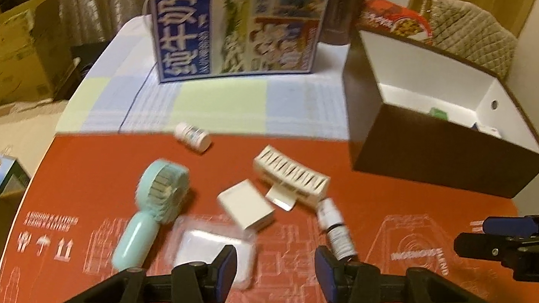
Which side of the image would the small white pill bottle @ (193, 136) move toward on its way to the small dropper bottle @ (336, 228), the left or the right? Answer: right
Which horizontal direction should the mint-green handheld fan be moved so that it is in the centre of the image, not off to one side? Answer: right
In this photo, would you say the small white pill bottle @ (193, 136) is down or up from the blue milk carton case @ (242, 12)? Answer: down
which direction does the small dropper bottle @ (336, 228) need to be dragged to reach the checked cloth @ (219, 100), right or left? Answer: left
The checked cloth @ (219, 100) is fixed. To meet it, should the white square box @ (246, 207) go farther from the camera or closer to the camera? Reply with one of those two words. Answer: farther
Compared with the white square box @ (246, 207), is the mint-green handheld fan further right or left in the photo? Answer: left
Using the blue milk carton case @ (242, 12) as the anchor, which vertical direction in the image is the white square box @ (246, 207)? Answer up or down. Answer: down
